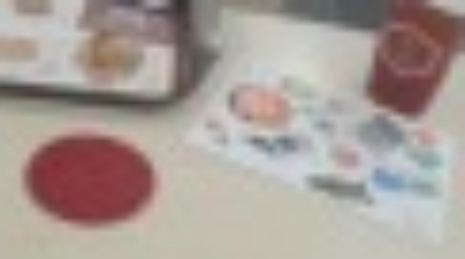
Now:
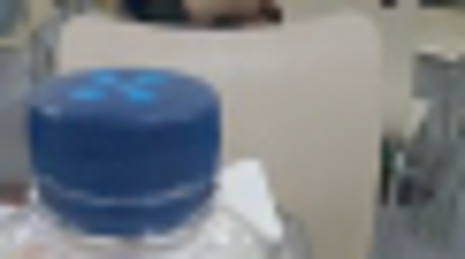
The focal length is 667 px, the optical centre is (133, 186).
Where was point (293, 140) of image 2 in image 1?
out of view
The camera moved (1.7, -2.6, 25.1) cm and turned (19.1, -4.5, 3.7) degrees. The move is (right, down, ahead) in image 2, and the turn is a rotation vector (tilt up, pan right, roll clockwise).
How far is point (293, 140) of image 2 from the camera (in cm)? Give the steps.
Same point in image 1: out of view, so can't triangulate
Depth by eye ≈ 66.1 cm
